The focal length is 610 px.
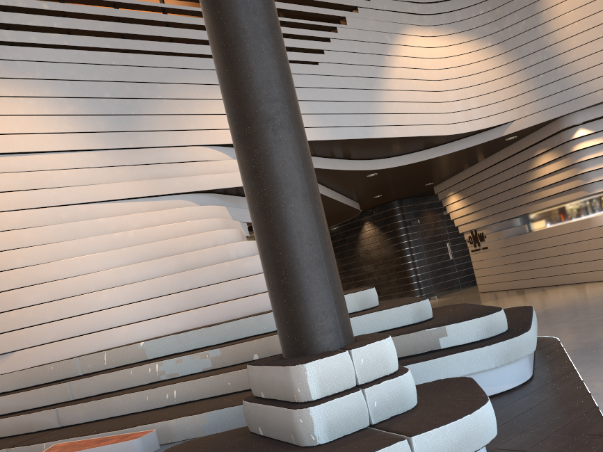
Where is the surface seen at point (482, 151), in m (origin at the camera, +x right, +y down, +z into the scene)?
(3.26, -1.33, 11.40)

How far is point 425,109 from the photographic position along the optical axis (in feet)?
32.2

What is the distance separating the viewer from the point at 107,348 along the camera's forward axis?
5.25m

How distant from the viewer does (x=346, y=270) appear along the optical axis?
17471mm

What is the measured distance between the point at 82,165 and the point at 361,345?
4253 millimetres

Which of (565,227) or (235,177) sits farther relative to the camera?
(565,227)

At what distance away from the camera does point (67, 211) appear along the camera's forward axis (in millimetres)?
5878

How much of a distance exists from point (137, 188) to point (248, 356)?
246 cm

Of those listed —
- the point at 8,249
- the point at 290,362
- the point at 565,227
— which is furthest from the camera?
the point at 565,227

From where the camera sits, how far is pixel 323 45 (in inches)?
342

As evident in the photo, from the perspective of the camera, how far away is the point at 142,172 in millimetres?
6499

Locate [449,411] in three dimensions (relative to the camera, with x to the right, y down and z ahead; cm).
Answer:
(66, 82, 268)

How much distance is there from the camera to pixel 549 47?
32.3 feet

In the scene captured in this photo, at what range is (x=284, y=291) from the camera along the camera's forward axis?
2978mm

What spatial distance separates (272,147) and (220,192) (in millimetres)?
4248

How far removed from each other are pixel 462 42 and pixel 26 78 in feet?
23.1

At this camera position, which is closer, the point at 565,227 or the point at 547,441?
the point at 547,441

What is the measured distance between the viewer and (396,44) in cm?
970

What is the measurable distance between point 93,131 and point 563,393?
490 centimetres

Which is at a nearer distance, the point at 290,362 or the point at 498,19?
the point at 290,362

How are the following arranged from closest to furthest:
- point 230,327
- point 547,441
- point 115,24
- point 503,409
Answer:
point 547,441
point 503,409
point 230,327
point 115,24

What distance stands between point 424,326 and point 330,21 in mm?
8647

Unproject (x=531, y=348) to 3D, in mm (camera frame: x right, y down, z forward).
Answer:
(1648, 880, 4389)
